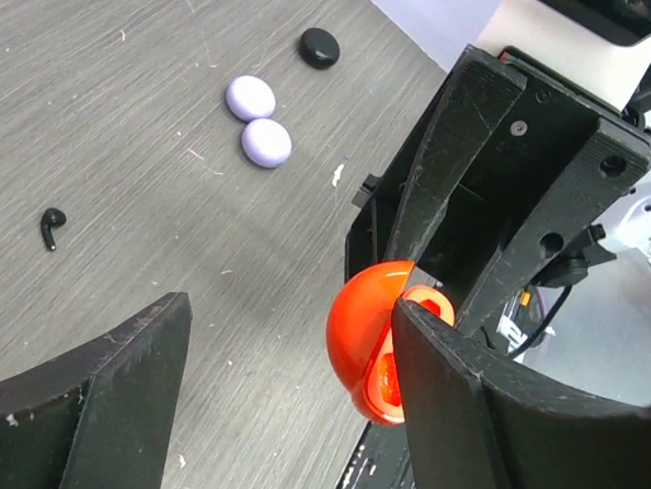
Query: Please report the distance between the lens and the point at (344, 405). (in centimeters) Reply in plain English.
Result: Roughly 42.3 centimeters.
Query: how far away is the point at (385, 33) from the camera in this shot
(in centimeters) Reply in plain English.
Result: Depth: 65.8 centimeters.
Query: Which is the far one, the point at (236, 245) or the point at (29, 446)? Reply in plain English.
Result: The point at (236, 245), it's more distant.
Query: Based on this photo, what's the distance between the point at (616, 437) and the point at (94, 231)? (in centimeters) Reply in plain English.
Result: Roughly 38.7 centimeters.
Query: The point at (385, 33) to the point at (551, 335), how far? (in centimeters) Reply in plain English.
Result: They're about 42.9 centimeters apart.
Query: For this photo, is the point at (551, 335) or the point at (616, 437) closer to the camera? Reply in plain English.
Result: It looks like the point at (616, 437) is nearer.
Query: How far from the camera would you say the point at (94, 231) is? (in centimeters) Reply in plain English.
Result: The point at (94, 231) sits about 37.5 centimeters away.
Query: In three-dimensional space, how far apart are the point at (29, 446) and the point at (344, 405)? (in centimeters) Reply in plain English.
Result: 38.5 centimeters
